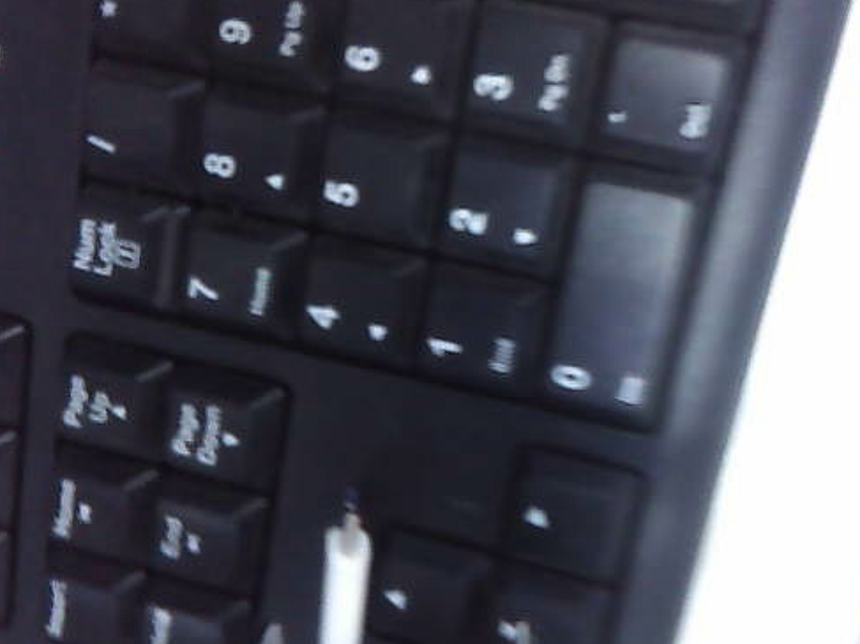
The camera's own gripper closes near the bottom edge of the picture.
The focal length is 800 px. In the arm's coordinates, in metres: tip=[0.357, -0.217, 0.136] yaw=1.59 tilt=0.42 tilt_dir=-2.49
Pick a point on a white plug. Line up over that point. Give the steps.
White plug: at (343, 586)
Going straight down, the gripper lands at: (462, 530)
Error right in the picture ≈ -0.015 m
Error up in the picture ≈ -0.007 m
Picture right, in the arm's axes = (cos(yaw), sin(yaw)) = (cos(1.59), sin(1.59)) = (-0.019, 1.000)
Picture up, in the arm's axes = (-sin(yaw), cos(yaw)) = (-1.000, -0.019)
Move = error right × picture right + error up × picture up = -0.015 × (-0.019, 1.000) + (-0.007) × (-1.000, -0.019) = (0.007, -0.015) m
Target = tip + move = (0.357, -0.217) + (0.007, -0.015) = (0.364, -0.232) m
Distance to move = √(0.007² + (-0.015)²) = 0.017 m
Lined up already (within 0.02 m)? 0.017 < 0.02, so yes
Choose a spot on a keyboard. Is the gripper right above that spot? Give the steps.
Keyboard: at (426, 152)
Going straight down, the gripper lands at: (462, 530)
Error right in the picture ≈ -0.006 m
Error up in the picture ≈ 0.056 m
Picture right, in the arm's axes = (cos(yaw), sin(yaw)) = (cos(1.59), sin(1.59)) = (-0.019, 1.000)
Picture up, in the arm's axes = (-sin(yaw), cos(yaw)) = (-1.000, -0.019)
Move = error right × picture right + error up × picture up = -0.006 × (-0.019, 1.000) + 0.056 × (-1.000, -0.019) = (-0.056, -0.007) m
Target = tip + move = (0.357, -0.217) + (-0.056, -0.007) = (0.301, -0.224) m
Distance to move = √((-0.056)² + (-0.007)²) = 0.056 m
Lined up (within 0.02 m)? 0.056 ≥ 0.02, so no
